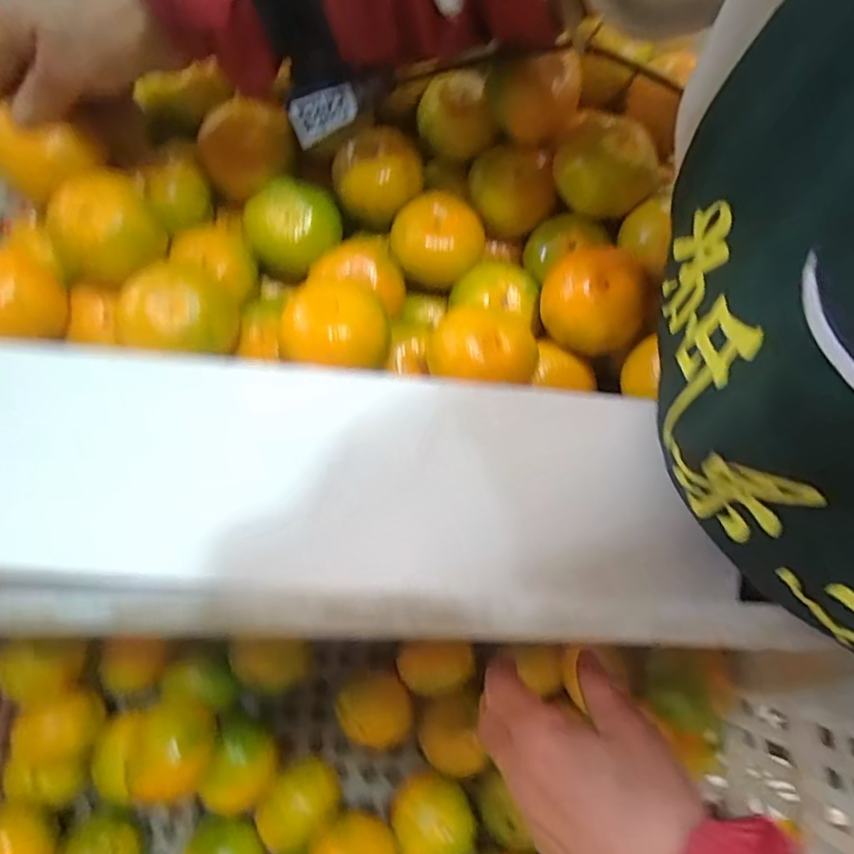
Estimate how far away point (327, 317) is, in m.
0.334
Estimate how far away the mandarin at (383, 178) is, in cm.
41.1
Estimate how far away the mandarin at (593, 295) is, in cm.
37.1
